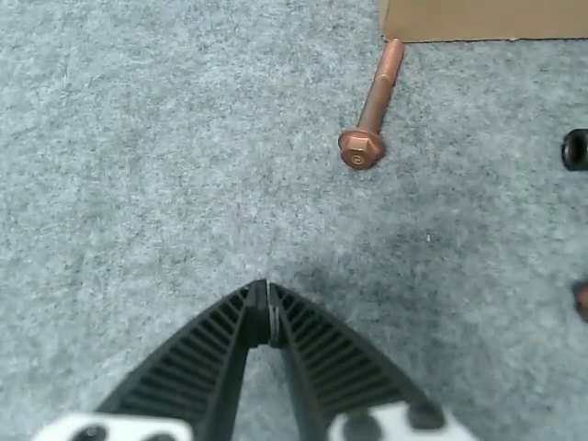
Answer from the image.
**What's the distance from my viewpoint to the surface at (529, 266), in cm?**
It's 17.0 cm away.

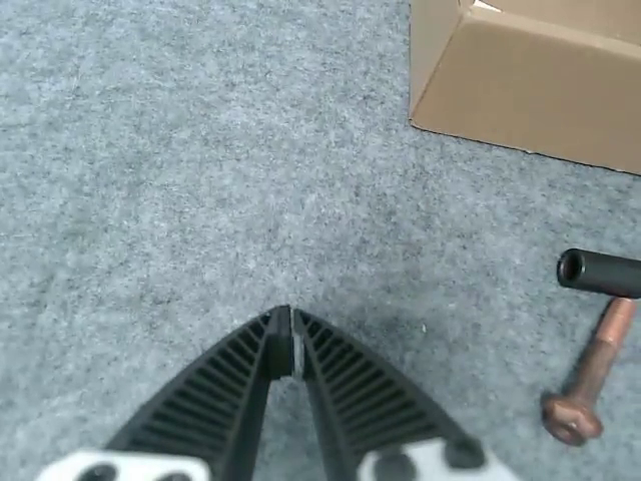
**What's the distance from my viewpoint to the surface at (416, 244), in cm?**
It's 20.7 cm away.

